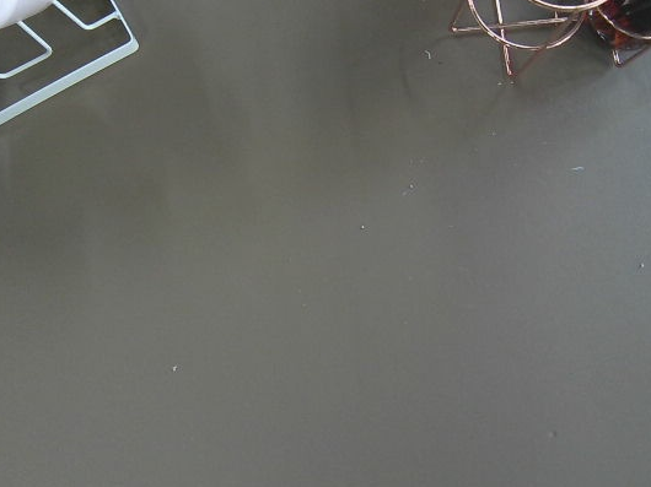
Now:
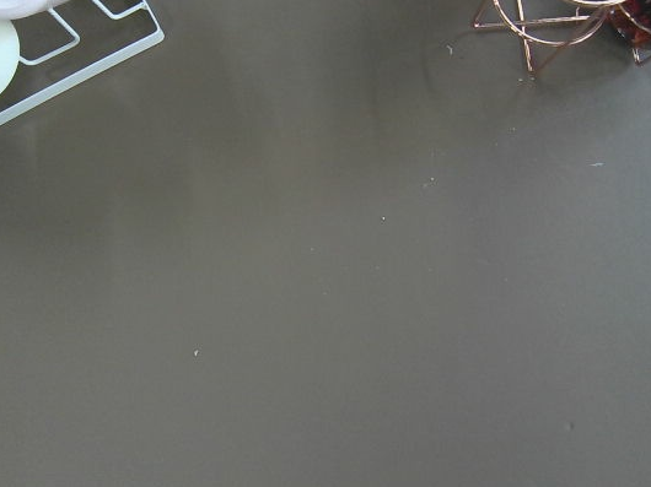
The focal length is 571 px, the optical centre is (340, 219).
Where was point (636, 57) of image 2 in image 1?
[616, 58]
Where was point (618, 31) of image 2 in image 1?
[597, 32]
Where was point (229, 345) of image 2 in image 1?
[209, 358]
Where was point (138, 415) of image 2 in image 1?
[118, 431]
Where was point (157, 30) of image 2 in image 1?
[131, 39]
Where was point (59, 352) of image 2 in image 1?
[37, 369]
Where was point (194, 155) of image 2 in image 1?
[171, 166]
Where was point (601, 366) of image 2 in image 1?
[585, 371]
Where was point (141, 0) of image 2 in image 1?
[114, 10]
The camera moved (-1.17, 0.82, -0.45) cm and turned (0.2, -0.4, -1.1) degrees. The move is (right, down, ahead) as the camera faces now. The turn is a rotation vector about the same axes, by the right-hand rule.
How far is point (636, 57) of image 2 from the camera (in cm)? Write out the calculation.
Same point in image 1: (616, 58)
Lens distortion: small
With the camera's turn undone = (616, 58) rotated by (-0.2, 0.4, 1.1) degrees = (624, 65)
Disparity in x = 624 - 636 = -12 px
Pixels from centre = 624 - 340 = 284 px
Depth = (focal length · move right - pixels from centre · move ahead) / disparity = (571 · (-1.17) - 284 · (-0.45)) / (-12) = (-668.07 - (-127.8)) / (-12) = -540.27 / (-12) = 45.0 cm
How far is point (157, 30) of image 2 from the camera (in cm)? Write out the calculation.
Same point in image 1: (131, 39)
Lens distortion: small
With the camera's turn undone = (131, 39) rotated by (-0.2, 0.4, 1.1) degrees = (139, 38)
Disparity in x = 139 - 157 = -18 px
Pixels from centre = 139 - 340 = -201 px
Depth = (focal length · move right - pixels from centre · move ahead) / disparity = (571 · (-1.17) - (-201) · (-0.45)) / (-18) = (-668.07 - 90.45) / (-18) = -758.52 / (-18) = 42.1 cm
